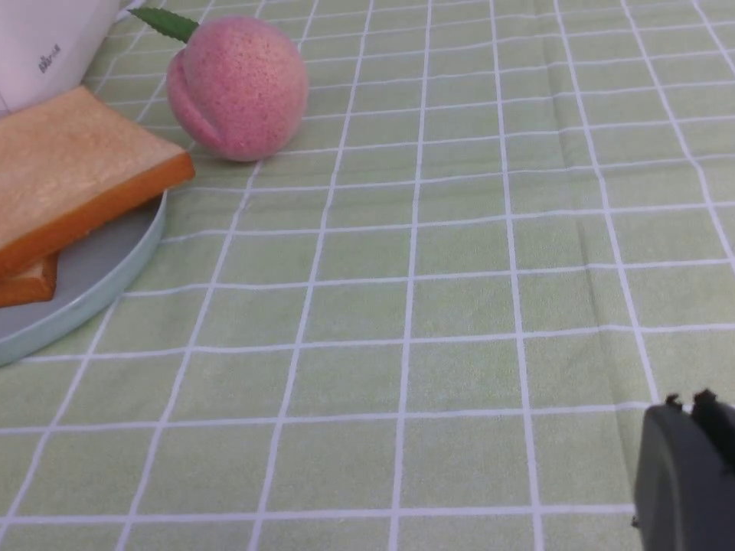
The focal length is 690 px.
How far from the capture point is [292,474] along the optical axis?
0.259 m

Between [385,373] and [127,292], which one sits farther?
[127,292]

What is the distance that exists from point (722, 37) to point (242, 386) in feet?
1.238

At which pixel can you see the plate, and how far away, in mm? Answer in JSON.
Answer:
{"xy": [100, 282], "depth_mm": 339}

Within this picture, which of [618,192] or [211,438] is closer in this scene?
[211,438]

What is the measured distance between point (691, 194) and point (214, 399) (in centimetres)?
24.4

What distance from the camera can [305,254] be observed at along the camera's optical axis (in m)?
0.353

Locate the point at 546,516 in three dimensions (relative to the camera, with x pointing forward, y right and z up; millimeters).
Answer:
(227, 59, -81)

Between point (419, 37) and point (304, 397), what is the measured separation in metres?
0.332

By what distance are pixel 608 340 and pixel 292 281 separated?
0.150 metres

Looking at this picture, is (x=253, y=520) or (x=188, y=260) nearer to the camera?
(x=253, y=520)

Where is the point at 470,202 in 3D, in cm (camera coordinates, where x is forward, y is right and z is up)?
(36.1, 5.4, 3.8)

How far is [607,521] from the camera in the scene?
222mm

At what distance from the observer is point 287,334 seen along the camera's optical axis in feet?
1.027

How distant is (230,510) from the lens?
0.253 meters

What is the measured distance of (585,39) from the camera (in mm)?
470

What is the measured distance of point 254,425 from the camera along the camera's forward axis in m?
0.279

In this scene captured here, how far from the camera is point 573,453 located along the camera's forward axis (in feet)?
0.796
